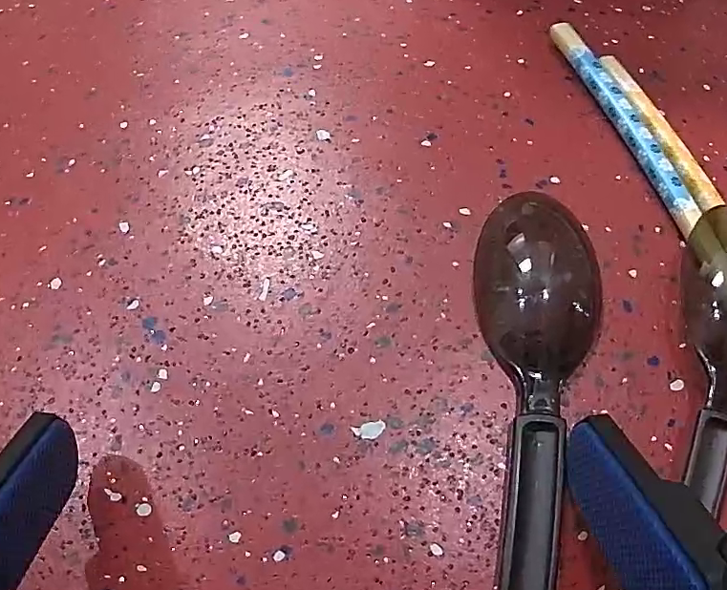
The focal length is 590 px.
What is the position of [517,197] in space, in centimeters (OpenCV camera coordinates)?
(4.0, -2.5, 14.7)

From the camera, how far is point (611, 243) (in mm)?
146

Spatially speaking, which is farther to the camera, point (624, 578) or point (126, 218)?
point (126, 218)

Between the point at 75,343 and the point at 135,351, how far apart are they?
0.055 feet

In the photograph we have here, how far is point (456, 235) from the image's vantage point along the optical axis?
0.483 feet

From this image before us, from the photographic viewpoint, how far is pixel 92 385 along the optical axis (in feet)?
0.418

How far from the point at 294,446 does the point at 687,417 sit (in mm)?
90

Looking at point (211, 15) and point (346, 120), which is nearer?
point (346, 120)

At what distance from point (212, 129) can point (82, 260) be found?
55 mm

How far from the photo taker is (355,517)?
0.374ft

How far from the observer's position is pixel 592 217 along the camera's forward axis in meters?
0.150

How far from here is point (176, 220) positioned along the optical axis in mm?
150

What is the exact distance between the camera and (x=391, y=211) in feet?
0.494

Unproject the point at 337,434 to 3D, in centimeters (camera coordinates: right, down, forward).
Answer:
(-0.5, 3.0, 12.3)

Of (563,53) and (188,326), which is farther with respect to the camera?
(563,53)

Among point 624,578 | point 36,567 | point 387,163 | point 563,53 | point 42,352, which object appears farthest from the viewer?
point 563,53

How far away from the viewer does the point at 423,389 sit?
128mm

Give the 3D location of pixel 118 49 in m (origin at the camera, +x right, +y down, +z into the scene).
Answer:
(-0.089, -0.090, 0.190)

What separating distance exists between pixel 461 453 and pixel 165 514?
0.209 ft

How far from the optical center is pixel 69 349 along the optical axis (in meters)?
0.132

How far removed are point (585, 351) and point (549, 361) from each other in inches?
0.41

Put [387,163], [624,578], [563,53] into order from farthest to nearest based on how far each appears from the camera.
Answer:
[563,53] > [387,163] > [624,578]

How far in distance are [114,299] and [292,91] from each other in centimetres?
8.5
